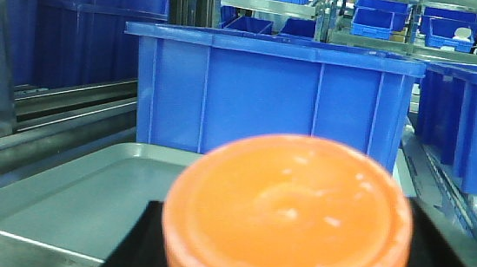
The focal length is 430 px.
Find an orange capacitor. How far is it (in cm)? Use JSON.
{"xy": [287, 216], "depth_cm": 8.0}
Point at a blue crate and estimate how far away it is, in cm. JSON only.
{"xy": [261, 90], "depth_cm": 52.0}
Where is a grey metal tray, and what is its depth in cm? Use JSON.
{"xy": [78, 194], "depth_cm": 42.5}
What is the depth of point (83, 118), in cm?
61.5
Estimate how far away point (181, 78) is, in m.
0.54
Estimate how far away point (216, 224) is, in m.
0.08
